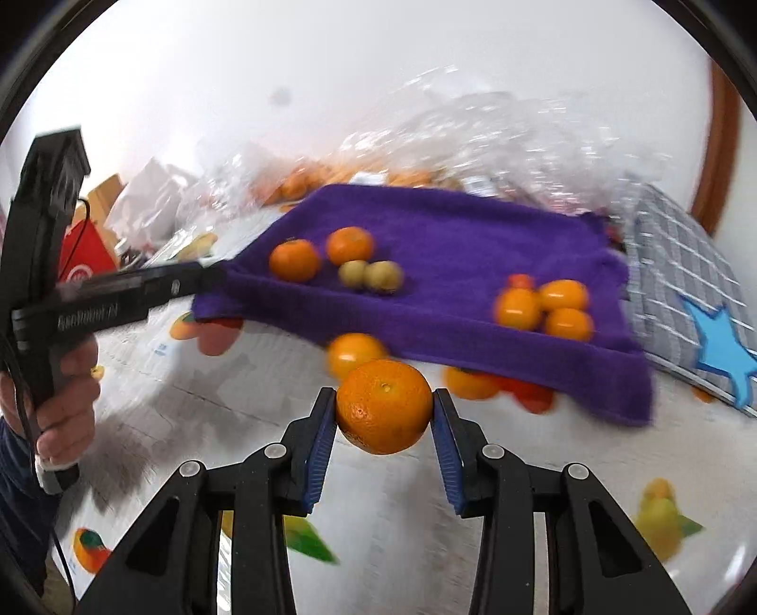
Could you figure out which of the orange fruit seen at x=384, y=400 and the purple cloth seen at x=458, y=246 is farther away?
purple cloth
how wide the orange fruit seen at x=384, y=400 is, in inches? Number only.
1.4
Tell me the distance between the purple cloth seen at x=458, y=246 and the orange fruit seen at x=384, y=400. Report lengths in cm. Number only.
22.7
